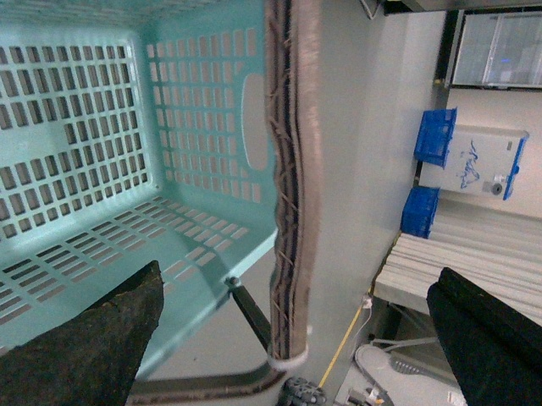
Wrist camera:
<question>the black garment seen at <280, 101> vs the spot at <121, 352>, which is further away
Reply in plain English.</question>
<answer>I don't see any black garment in this image.</answer>
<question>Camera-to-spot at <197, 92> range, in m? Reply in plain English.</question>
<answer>0.354 m or so.</answer>
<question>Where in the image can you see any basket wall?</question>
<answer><203, 110></answer>
